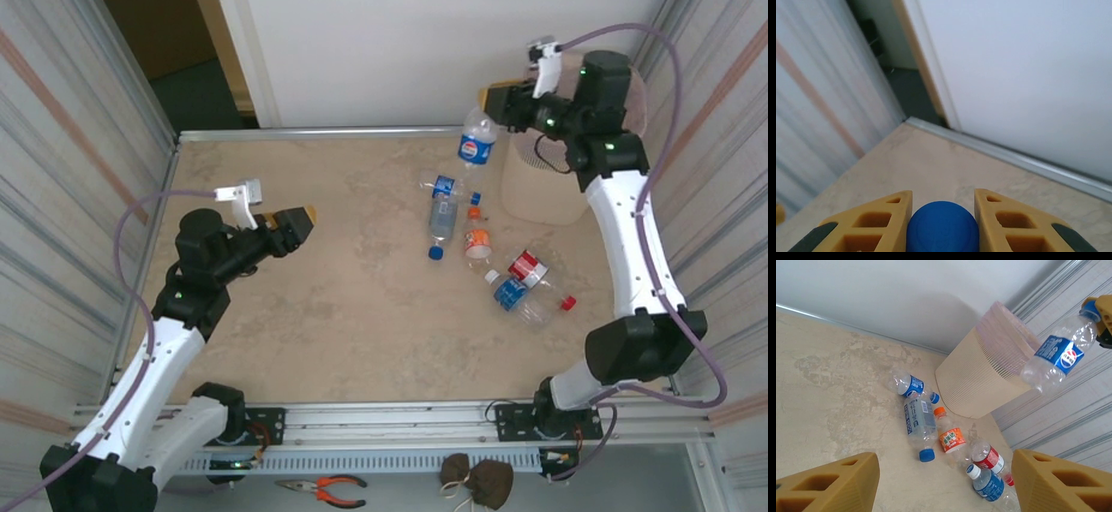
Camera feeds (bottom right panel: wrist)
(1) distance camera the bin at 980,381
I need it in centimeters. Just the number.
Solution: 56.2
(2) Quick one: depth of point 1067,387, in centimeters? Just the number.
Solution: 72.6
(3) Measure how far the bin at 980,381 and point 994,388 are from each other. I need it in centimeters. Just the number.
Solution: 4.2
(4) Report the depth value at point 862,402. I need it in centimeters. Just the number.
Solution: 44.4
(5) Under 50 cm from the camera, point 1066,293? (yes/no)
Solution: no
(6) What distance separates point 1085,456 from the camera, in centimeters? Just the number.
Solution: 67.4
